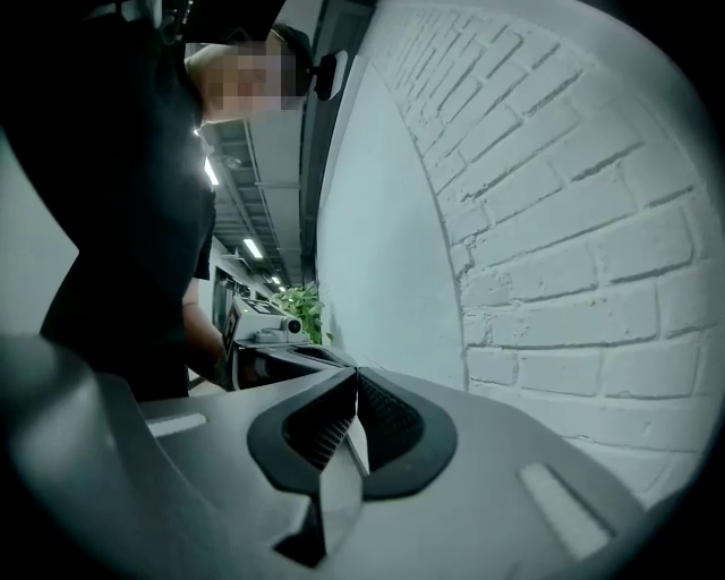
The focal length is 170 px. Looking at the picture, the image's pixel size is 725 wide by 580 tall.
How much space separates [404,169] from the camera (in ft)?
1.442

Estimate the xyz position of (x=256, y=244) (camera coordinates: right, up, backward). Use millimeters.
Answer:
(-2674, 1076, -3809)

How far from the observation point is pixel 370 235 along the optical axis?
0.707 m

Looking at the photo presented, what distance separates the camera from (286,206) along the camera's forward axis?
256.9 cm

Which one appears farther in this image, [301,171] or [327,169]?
[301,171]

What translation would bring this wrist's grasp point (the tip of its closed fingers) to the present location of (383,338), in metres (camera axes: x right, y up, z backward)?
(0.081, -0.138, -0.516)

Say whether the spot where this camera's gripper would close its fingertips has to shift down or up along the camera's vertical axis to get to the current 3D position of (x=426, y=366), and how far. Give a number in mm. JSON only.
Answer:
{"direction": "down", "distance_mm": 146}

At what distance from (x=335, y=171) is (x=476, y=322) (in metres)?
1.706

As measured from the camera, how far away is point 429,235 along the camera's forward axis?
1.225ft

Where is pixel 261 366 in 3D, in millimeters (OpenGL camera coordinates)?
(-100, -78, -144)

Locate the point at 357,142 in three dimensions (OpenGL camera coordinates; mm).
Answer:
(-36, 856, -832)

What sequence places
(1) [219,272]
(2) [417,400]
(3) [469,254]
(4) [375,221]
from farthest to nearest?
(1) [219,272]
(4) [375,221]
(3) [469,254]
(2) [417,400]

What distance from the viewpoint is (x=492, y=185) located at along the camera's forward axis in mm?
215

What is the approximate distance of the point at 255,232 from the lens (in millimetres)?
3440

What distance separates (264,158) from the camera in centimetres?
161.1

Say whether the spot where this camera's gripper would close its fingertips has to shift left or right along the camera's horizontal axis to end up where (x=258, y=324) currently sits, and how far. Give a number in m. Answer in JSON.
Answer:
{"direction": "left", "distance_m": 0.113}

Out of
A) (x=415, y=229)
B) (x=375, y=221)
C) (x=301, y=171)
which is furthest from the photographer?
(x=301, y=171)

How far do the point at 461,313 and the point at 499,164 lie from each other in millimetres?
267

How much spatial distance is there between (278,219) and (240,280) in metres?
2.935

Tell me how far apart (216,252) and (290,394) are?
5.073m

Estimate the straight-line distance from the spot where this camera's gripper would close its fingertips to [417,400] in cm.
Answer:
4.9

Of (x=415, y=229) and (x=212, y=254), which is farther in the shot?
(x=212, y=254)

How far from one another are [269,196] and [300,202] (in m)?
0.560

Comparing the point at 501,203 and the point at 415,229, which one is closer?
the point at 501,203

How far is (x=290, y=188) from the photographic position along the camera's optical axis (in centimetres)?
222.0

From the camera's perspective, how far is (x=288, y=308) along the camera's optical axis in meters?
1.438

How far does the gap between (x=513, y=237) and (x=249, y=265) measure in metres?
6.048
